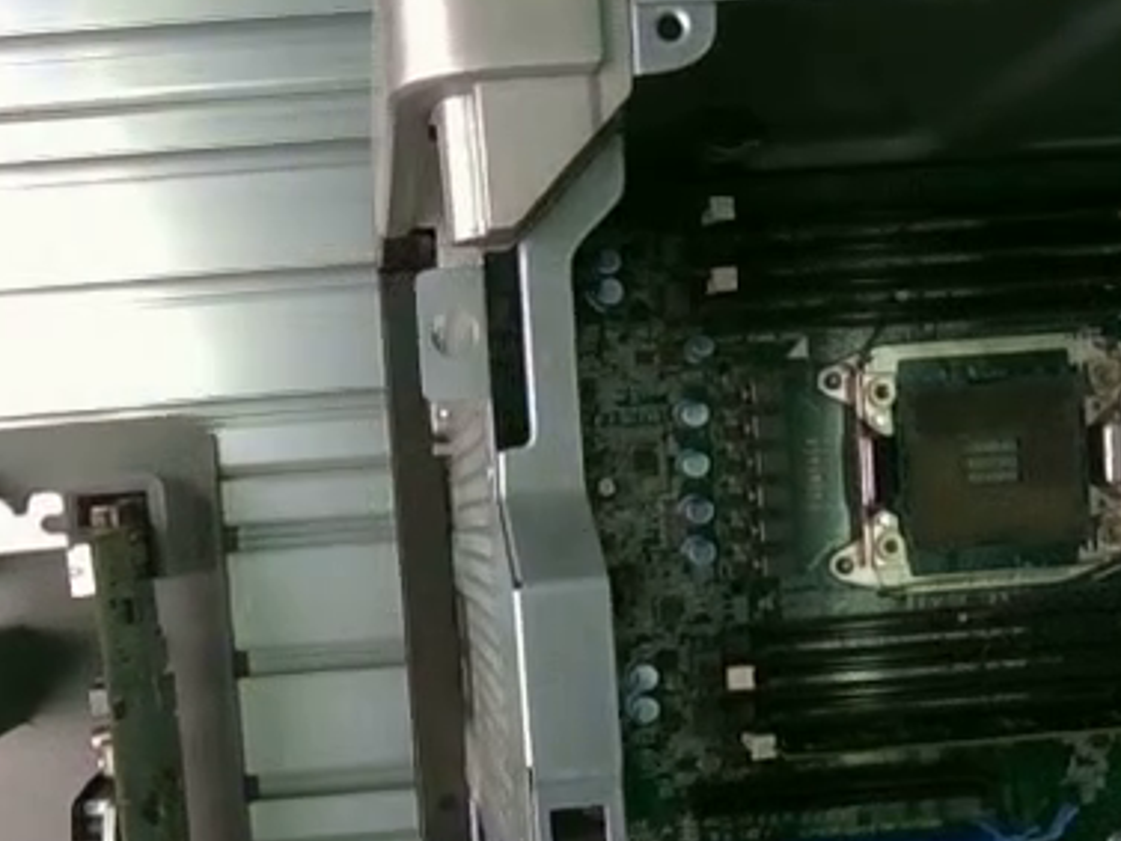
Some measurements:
Input: Hey, how wide's the small square chip located at (994, 462)? Measure in inches. A rough figure will do. Format: JSON
Output: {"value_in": 2}
